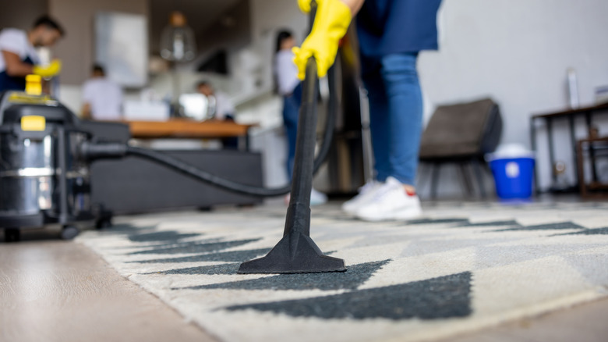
Width-wise, the blue plastic bucket comes in at 0.27 m.
Measured in 3D, the distance from the blue plastic bucket at pixel (513, 177) to the vacuum cleaner wand at pixel (299, 203) is 2.58 m.
The vacuum cleaner wand has a depth from the camera of 1.68 m.
